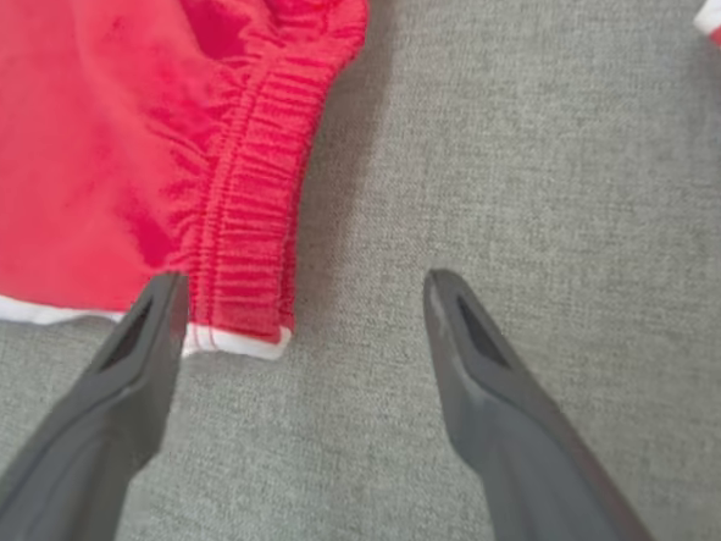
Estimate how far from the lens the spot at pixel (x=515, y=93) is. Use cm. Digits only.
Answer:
14.5
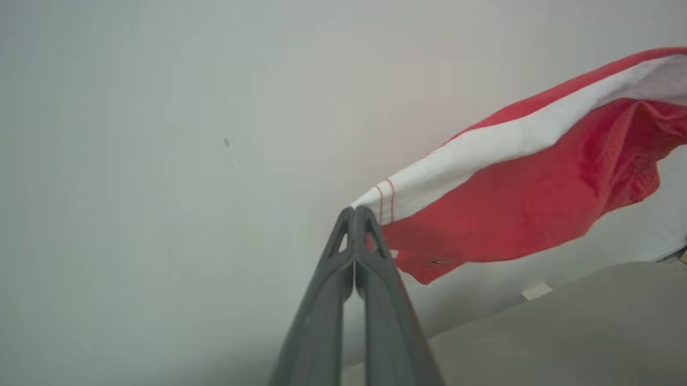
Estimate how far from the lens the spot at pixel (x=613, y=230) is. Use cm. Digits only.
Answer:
54.8
